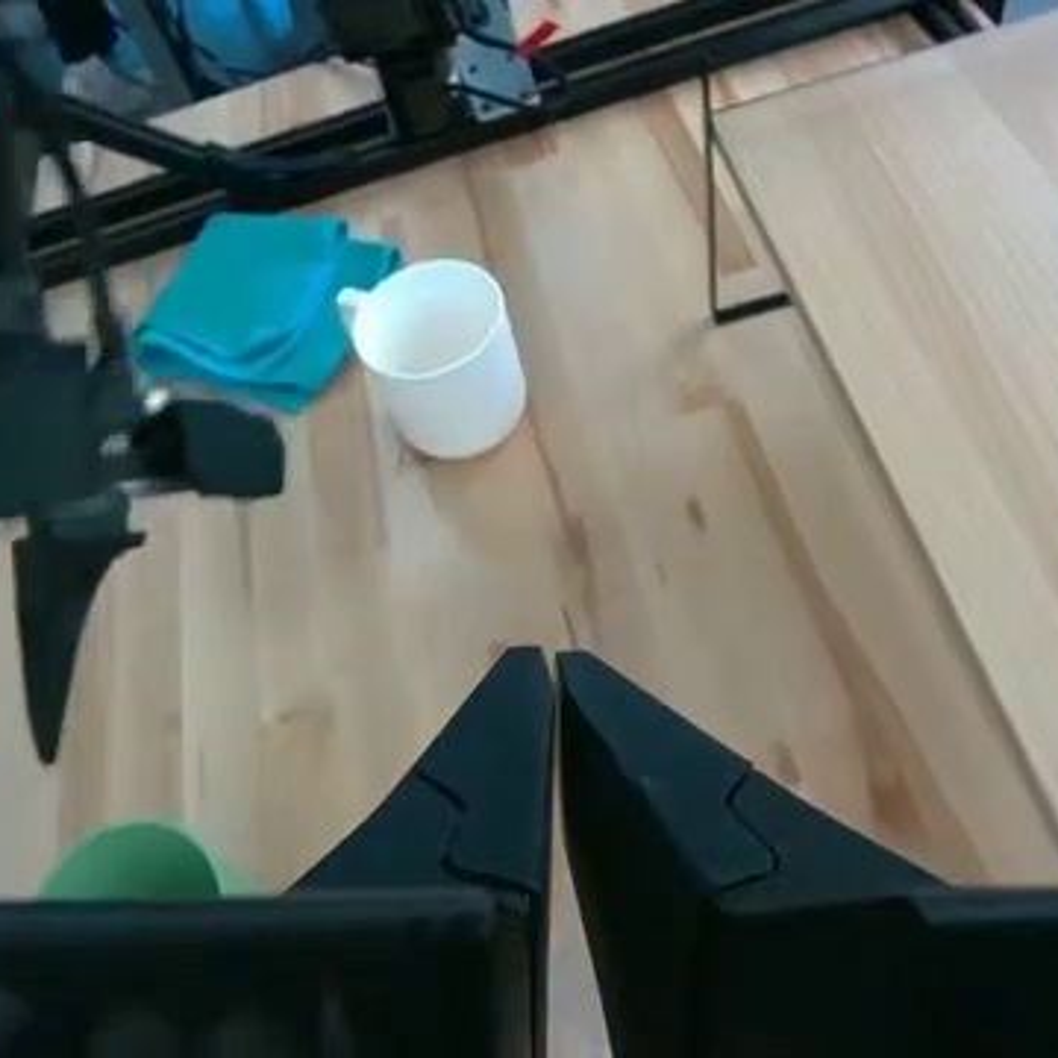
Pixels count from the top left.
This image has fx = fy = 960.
<question>how wide is the white mug, more than 3.4 centimeters? Write 1 for yes and 0 for no.</question>
<answer>1</answer>
<question>From end to end, how long is the white mug? Roughly is fine.</question>
<answer>11 centimeters</answer>
<question>which of the green cup and the white mug does the camera see from farther away</question>
<answer>the white mug</answer>
<question>What distance separates the white mug at pixel x=430, y=324 from the teal cloth at pixel x=239, y=327? Roughly is fine.</question>
<answer>18 centimeters</answer>
